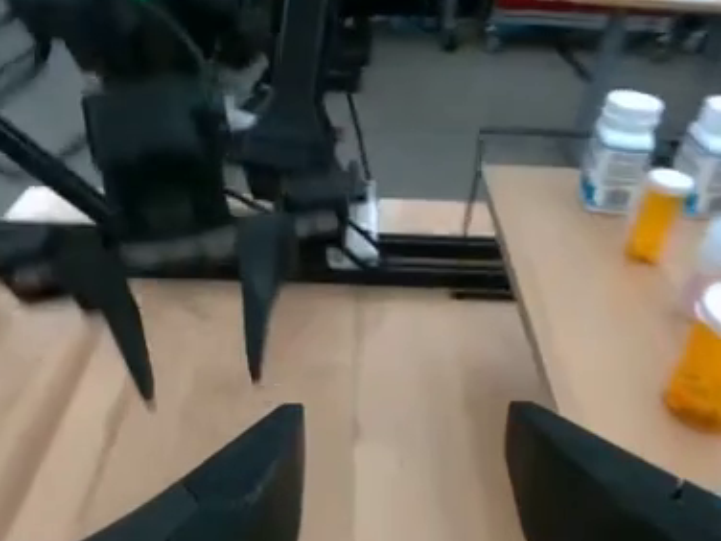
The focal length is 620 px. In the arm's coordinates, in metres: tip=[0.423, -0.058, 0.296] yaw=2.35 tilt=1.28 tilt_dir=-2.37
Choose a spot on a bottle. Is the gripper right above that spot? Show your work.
Bottle: at (620, 144)
Going straight down, the gripper lands: below the image
Error right in the image ≈ 0.189 m
Error up in the image ≈ 0.354 m
Image right, in the arm's axes = (cos(yaw), sin(yaw)) = (cos(2.35), sin(2.35)) = (-0.703, 0.711)
Image up, in the arm's axes = (-sin(yaw), cos(yaw)) = (-0.711, -0.703)
Move = error right × image right + error up × image up = 0.189 × (-0.703, 0.711) + 0.354 × (-0.711, -0.703) = (-0.385, -0.114) m
Goal = tip + move = (0.423, -0.058) + (-0.385, -0.114) = (0.038, -0.172) m
Length of the move = √((-0.385)² + (-0.114)²) = 0.402 m
Lined up (within 0.02 m)? 0.402 ≥ 0.02, so no
